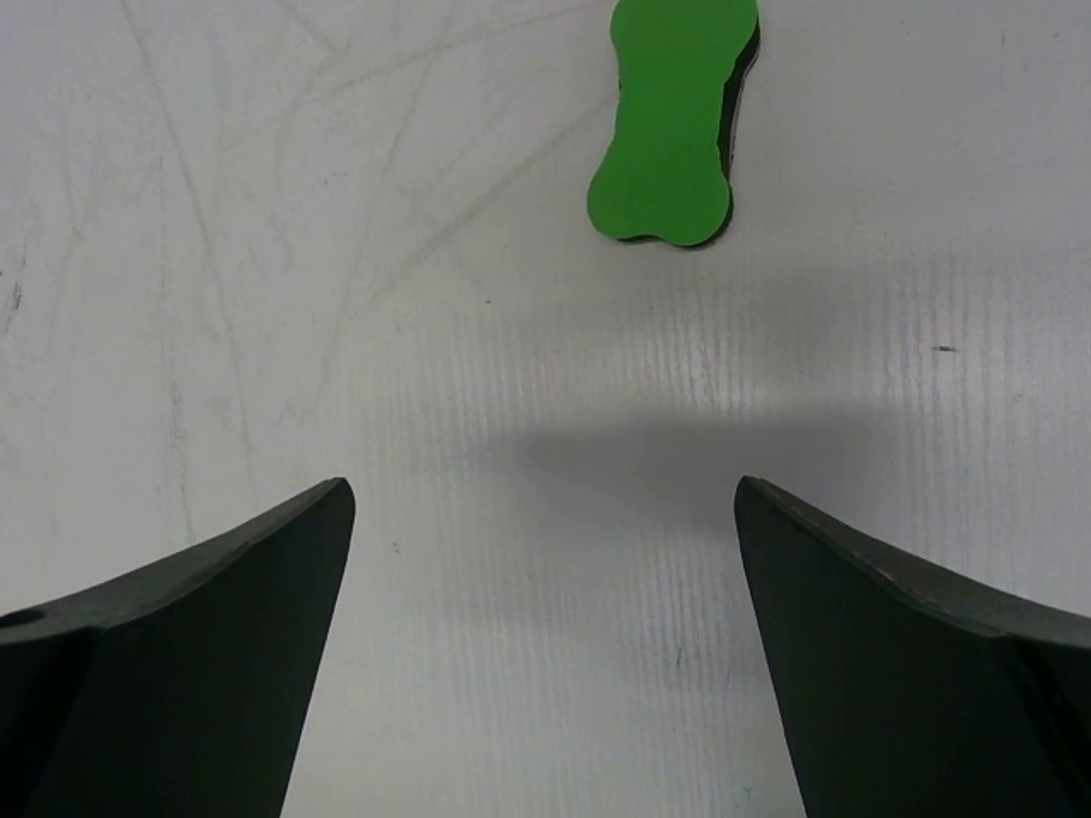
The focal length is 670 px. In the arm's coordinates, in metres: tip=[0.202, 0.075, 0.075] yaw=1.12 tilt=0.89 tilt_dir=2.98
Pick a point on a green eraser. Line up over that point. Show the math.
Green eraser: at (660, 186)
Where the gripper would land: (616, 464)
Error right in the image ≈ 0.018 m
Error up in the image ≈ 0.081 m
Image right, in the arm's axes = (cos(yaw), sin(yaw)) = (cos(1.12), sin(1.12)) = (0.436, 0.900)
Image up, in the arm's axes = (-sin(yaw), cos(yaw)) = (-0.900, 0.436)
Move = error right · image right + error up · image up = 0.018 · (0.436, 0.900) + 0.081 · (-0.900, 0.436) = (-0.065, 0.052) m
New position = tip + move = (0.202, 0.075) + (-0.065, 0.052) = (0.137, 0.127) m
Length of the move = √((-0.065)² + 0.052²) = 0.083 m
Lined up already (within 0.02 m)? 0.083 ≥ 0.02, so no
